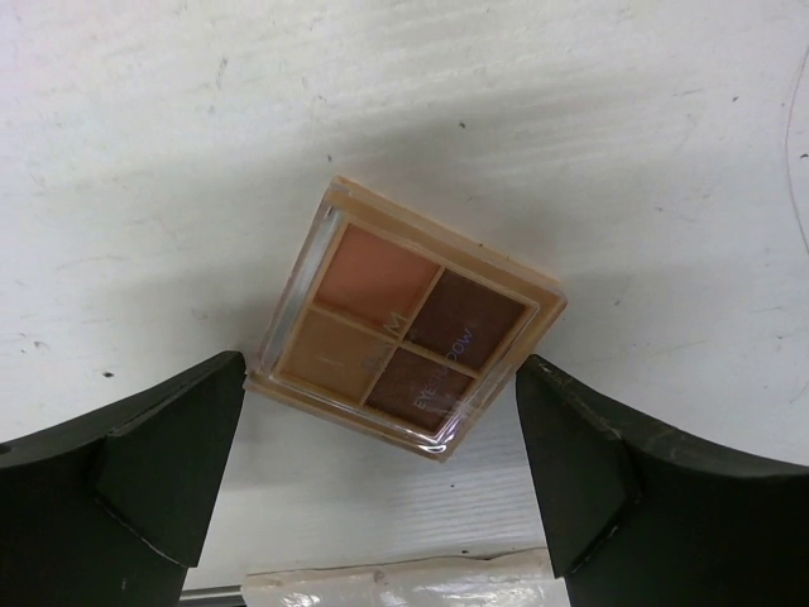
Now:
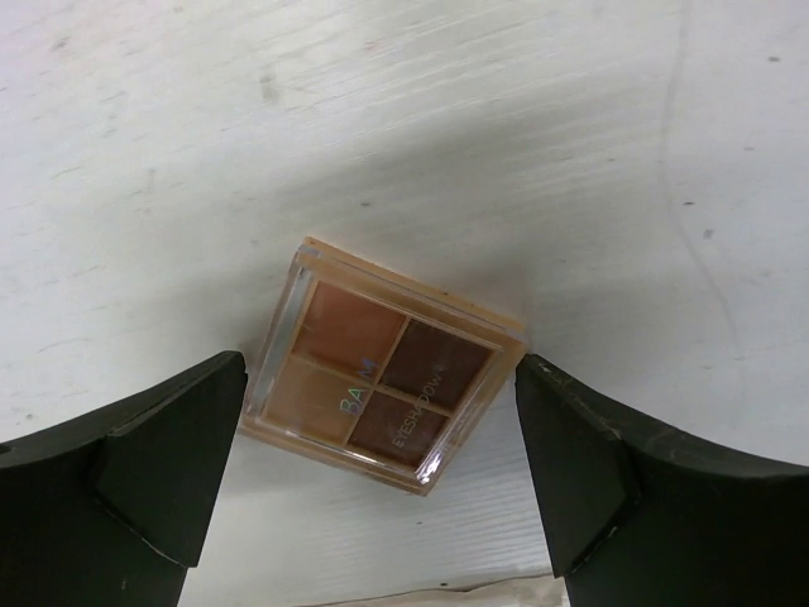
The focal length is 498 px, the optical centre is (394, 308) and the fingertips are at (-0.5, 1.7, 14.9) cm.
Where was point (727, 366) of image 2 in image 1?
[801, 338]
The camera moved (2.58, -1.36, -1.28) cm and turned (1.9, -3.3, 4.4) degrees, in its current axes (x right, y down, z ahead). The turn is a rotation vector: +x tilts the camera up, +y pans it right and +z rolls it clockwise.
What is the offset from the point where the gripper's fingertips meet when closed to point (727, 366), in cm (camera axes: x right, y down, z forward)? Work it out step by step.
Match in image 1: (801, 338)
Lens distortion: small
With the camera's turn undone = (801, 338) rotated by (-1.9, 3.3, -4.4) degrees = (854, 322)
Parallax in x = 854 - 727 = 127 px
Pixels from centre = 854 - 394 = 460 px
Depth = (focal length × move right - pixels from centre × move ahead) / parallax = (498 × 2.58 - 460 × (-1.28)) / 127 = (1284.84 - (-588.8)) / 127 = 1873.64 / 127 = 14.8 cm
Right of the camera ≈ 10.1 cm
Down from the camera ≈ 1.7 cm
Offset = (right, down, depth) - fingertips = (10.1, 1.7, 14.8) - (-0.5, 1.7, 14.9) = (10.6, 0.0, -0.1) cm
Between the fingers? no
